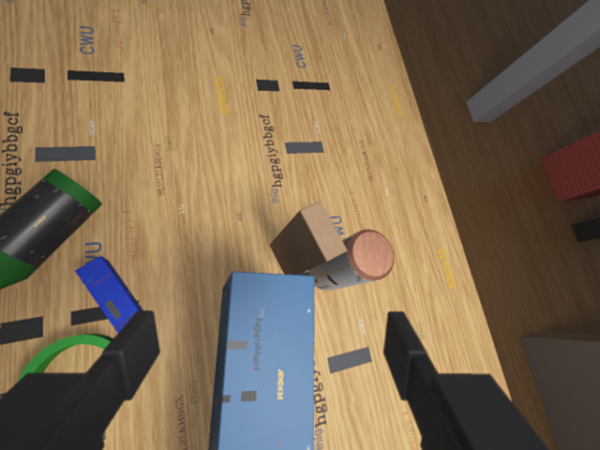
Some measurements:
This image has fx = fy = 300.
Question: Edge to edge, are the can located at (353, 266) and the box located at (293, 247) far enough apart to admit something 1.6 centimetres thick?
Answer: Nope.

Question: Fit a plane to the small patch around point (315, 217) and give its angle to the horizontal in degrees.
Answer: 0°.

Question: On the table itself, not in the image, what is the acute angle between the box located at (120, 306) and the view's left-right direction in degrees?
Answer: 51°.

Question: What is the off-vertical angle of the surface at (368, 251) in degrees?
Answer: 90°.

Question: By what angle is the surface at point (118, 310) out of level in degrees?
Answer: 0°.

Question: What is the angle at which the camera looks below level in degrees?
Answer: 67°.

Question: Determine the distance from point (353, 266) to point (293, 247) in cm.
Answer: 7.1 centimetres.

